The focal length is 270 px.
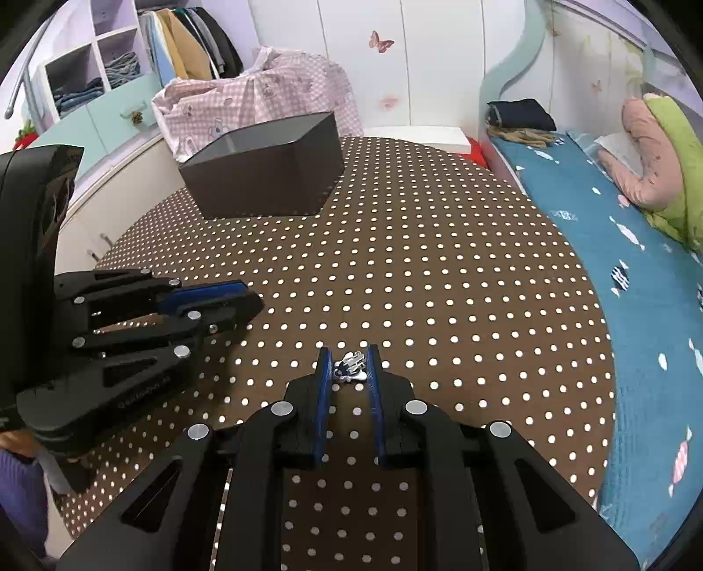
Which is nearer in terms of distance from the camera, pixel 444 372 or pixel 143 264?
pixel 444 372

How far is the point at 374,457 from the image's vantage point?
10.4cm

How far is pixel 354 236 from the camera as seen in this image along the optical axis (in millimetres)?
199

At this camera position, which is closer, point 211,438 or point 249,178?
point 211,438

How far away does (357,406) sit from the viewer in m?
0.121

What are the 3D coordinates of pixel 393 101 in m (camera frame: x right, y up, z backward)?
(0.253, 1.017, -1.170)

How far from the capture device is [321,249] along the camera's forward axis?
196 mm

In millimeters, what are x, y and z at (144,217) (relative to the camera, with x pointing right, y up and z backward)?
(-315, 117, -328)

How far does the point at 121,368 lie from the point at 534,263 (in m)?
0.235

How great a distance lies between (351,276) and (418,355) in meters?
0.069

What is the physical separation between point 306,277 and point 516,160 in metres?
1.073

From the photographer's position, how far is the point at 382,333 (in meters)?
0.144

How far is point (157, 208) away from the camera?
13.16 inches

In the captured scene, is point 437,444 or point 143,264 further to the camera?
point 143,264

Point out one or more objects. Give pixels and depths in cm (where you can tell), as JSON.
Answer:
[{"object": "blue sheet", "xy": [637, 246]}, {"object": "open dark grey box", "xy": [264, 176], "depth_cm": 20.5}, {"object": "pink checked cloth", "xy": [264, 92], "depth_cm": 62.5}]

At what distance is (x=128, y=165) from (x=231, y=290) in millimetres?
922

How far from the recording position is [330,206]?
9.15 inches

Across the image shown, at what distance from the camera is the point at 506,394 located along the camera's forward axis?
10.9 cm
